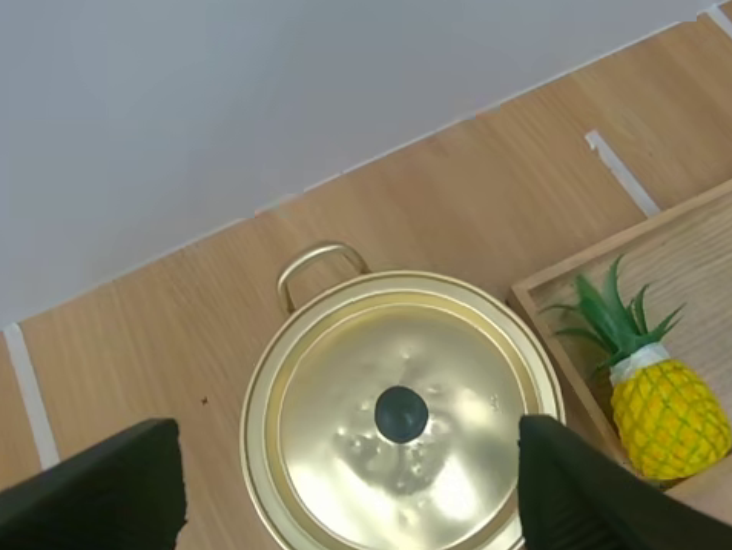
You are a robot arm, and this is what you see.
Input: Please determine whether the surface at (448, 94) is closer to the camera than the surface at (37, 166). True or false?
Output: false
Input: What is the direct line distance between the surface at (567, 349) and the lid at (462, 452)?
Output: 120 mm
Input: Range to the lid at (462, 452)?
Output: 302 mm
Input: Between the surface at (398, 218) and the surface at (567, 349), which is nearer the lens?
Output: the surface at (567, 349)
Input: Depth of the surface at (516, 112) from the viewer?
Output: 474 mm
